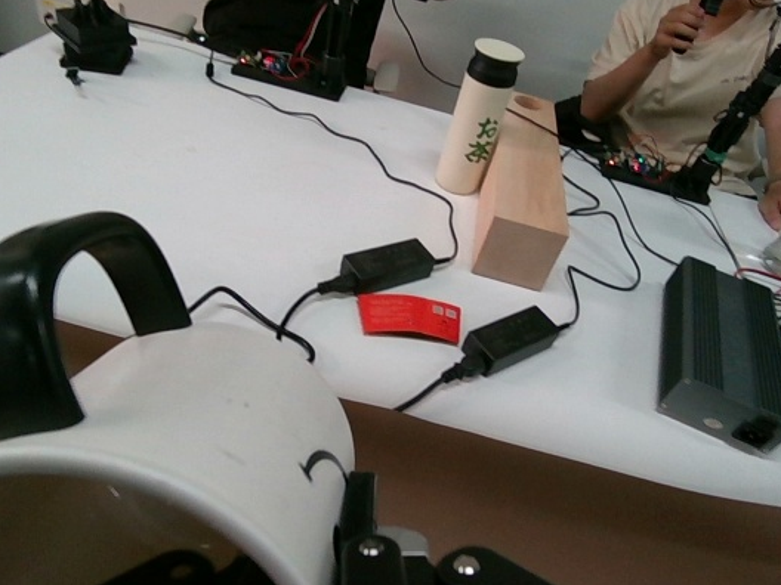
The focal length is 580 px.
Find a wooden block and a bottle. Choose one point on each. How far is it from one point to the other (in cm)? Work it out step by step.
Wooden block: at (519, 213), depth ≈ 68.9 cm
Bottle: at (490, 76), depth ≈ 75.0 cm
Offset across the image ≈ 19.1 cm
Depth offset = 75.0 - 68.9 = 6.1 cm
Distance = √(offset across the image² + depth offset²) = √(19.1² + 6.1²) = 20.1 cm
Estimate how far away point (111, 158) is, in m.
0.75
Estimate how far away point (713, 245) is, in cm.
92.1
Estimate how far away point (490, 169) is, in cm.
82.3
